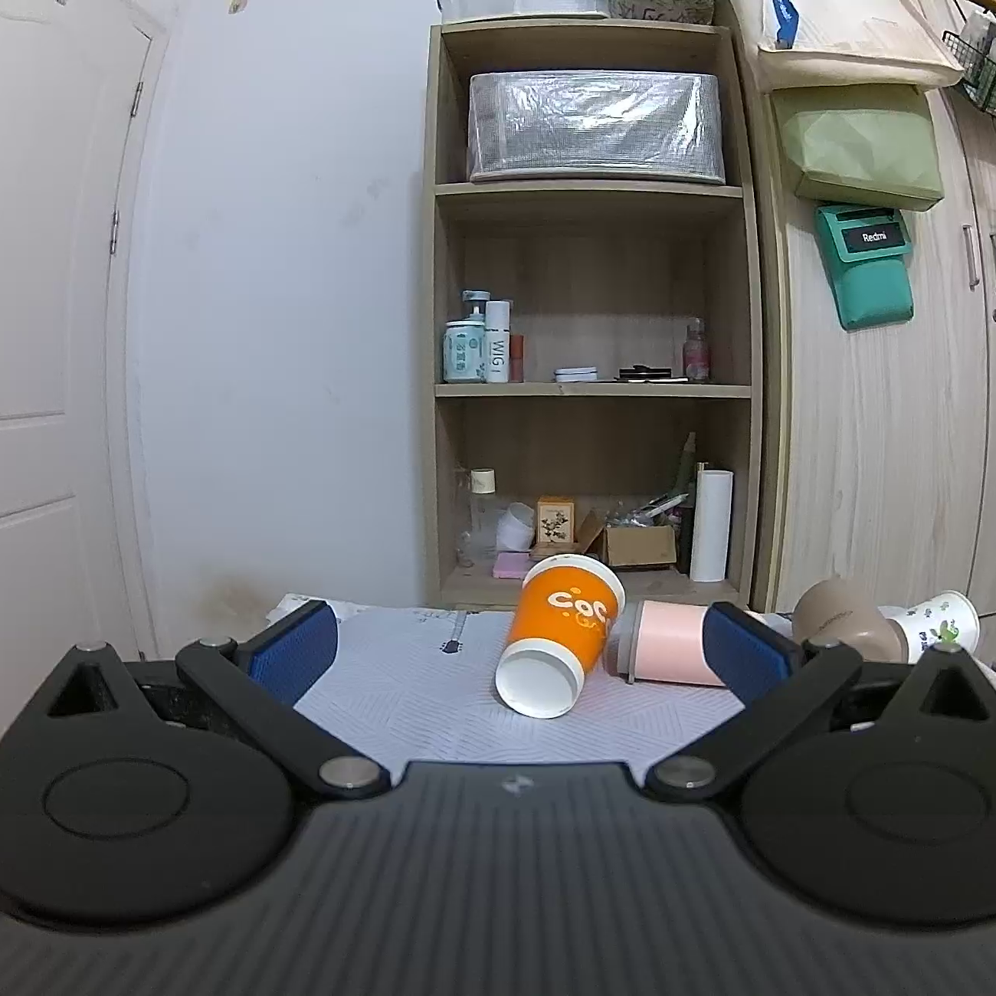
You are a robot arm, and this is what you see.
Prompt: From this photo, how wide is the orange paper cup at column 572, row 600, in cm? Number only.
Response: 7.0

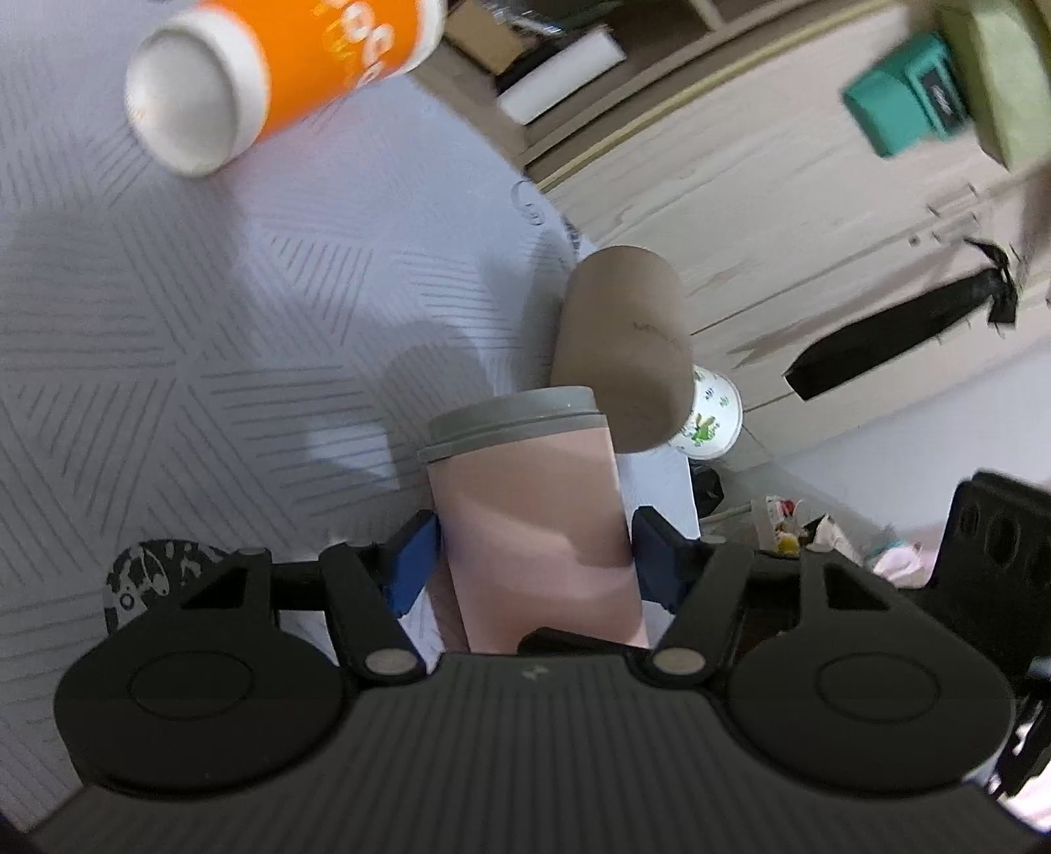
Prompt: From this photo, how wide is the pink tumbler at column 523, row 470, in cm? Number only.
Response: 5.5

